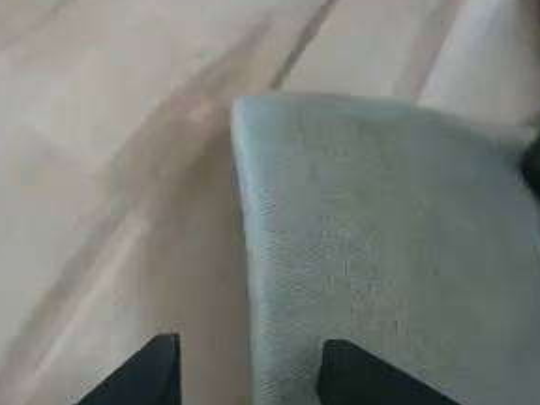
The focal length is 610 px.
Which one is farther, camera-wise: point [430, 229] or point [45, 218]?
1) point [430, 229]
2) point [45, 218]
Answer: 1)
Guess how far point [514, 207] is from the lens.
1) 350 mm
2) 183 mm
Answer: 2)
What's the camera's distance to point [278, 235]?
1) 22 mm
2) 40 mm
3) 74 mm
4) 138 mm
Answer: 4)
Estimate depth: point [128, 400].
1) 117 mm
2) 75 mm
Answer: 2)
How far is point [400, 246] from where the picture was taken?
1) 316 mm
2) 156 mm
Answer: 2)
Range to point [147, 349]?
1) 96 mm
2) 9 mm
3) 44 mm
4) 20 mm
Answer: 1)
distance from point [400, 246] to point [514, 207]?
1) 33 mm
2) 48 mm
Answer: 2)
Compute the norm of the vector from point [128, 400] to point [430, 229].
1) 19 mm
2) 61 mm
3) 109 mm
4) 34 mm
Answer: 3)
